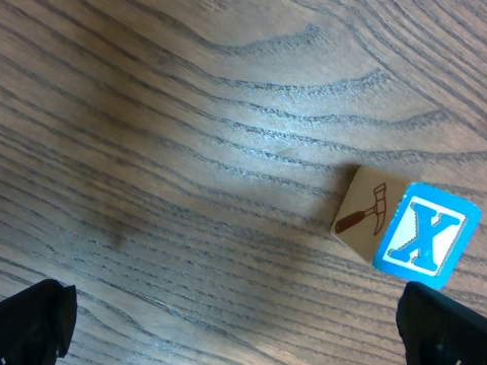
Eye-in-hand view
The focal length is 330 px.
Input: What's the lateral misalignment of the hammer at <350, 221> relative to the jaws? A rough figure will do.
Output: About 5 cm to the right.
